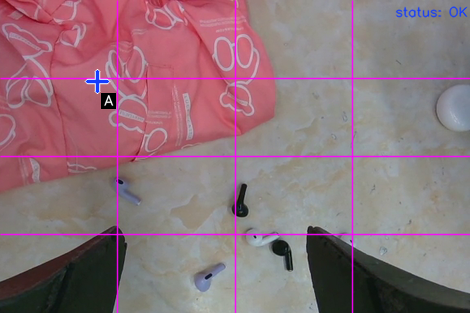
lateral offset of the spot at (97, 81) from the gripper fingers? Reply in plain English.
The lateral shift required before the jaws line up with the spot at (97, 81) is 83 mm left.

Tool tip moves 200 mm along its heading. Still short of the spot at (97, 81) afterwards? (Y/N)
N.

